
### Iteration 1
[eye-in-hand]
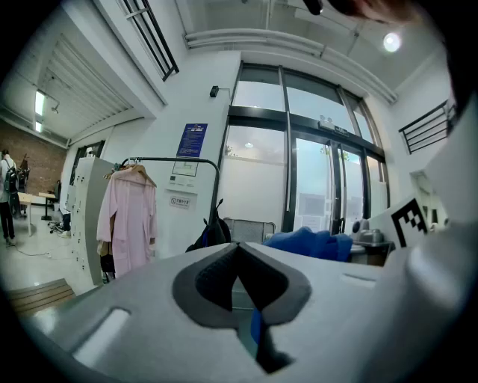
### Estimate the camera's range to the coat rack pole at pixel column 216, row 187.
about 72 centimetres

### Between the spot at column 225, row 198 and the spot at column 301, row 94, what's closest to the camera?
the spot at column 225, row 198

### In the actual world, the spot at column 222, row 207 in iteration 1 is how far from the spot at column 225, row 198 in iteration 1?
about 12 centimetres

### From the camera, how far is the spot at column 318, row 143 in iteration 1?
about 157 centimetres


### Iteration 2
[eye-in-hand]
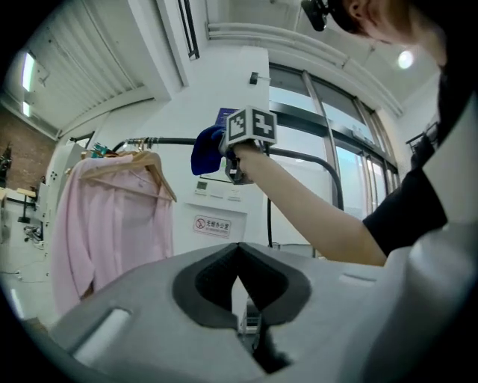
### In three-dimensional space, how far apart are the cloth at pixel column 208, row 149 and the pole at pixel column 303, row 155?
about 32 centimetres

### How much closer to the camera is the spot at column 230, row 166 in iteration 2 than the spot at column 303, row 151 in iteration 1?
126 centimetres

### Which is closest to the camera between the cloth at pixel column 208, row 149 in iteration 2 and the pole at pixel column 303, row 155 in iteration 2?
the cloth


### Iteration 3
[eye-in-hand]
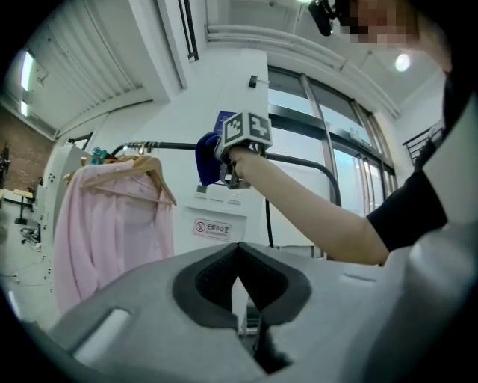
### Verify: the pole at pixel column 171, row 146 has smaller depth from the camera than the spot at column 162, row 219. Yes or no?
yes

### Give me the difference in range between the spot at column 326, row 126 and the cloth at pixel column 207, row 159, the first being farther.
about 95 centimetres


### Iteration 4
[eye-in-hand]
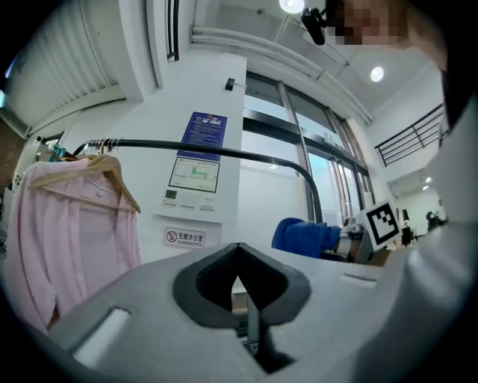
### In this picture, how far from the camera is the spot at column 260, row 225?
about 102 centimetres

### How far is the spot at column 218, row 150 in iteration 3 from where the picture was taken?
about 24 centimetres

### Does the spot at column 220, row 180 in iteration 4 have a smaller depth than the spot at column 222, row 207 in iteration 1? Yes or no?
yes

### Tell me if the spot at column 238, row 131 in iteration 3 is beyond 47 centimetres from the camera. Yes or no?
no

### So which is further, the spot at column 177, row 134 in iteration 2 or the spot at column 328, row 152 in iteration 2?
the spot at column 328, row 152 in iteration 2

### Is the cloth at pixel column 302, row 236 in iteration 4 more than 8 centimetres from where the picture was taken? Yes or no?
yes

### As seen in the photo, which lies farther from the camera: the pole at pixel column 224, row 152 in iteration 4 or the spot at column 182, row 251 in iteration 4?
the spot at column 182, row 251 in iteration 4

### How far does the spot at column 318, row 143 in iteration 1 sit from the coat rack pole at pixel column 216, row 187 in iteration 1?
about 185 centimetres

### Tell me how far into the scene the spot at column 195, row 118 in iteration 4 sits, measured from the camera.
about 80 centimetres

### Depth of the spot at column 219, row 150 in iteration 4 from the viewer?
about 33 centimetres

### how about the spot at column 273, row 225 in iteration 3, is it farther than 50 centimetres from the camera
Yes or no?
yes

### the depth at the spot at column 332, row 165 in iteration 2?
about 112 centimetres

